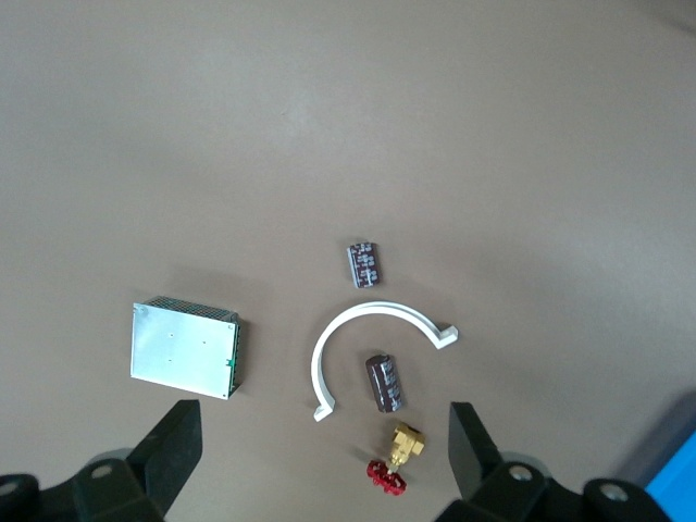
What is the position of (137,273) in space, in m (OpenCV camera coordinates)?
(-0.272, 0.010, 0.533)

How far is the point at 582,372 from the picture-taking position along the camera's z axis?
475 mm

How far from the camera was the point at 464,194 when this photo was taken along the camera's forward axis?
0.459 m

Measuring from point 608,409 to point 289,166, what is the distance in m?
0.458

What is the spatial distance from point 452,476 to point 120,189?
54.5cm

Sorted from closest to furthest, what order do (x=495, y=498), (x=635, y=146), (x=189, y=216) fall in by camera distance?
(x=495, y=498) → (x=635, y=146) → (x=189, y=216)

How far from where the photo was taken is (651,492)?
455 millimetres

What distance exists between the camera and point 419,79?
17.47 inches

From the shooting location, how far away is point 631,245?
443 mm

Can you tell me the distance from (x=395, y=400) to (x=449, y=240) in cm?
19.4

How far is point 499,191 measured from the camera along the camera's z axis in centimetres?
45.3

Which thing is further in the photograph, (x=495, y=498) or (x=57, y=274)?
(x=57, y=274)

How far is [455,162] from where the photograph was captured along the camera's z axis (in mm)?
454

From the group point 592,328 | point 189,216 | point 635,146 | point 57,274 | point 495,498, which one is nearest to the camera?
point 495,498

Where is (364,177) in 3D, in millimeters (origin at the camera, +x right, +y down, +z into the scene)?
(15, -98, 471)

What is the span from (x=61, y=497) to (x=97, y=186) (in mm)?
507

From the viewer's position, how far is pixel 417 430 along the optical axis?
51.7cm

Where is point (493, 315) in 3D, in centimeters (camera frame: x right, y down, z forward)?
(16.1, 5.7, 47.8)

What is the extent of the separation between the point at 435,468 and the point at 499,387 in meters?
0.133

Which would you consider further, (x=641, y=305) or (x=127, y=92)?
(x=127, y=92)

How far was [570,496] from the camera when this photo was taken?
4.05 inches

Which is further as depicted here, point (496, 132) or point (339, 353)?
point (339, 353)

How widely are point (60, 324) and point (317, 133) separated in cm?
43.2
